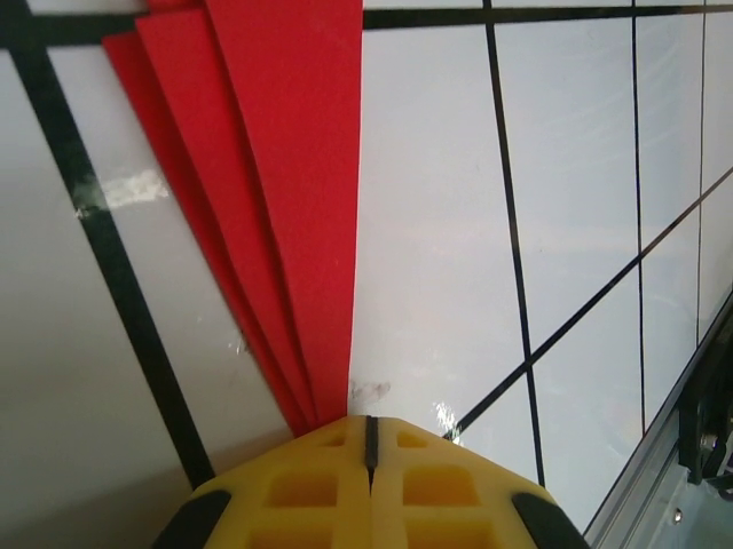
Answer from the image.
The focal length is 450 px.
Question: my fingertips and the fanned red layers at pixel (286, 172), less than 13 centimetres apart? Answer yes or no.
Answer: Yes

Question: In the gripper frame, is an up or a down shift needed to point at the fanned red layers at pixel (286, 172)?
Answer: Up

